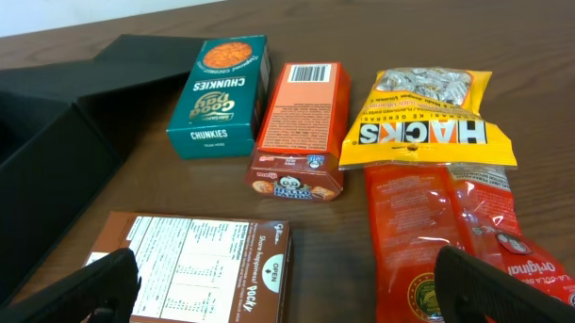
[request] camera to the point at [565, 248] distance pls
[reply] 8.3 inches.
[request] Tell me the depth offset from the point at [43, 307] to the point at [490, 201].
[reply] 5.6 inches.
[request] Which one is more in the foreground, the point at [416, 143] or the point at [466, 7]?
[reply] The point at [416, 143].
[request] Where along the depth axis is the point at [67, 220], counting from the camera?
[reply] 10.4 inches.
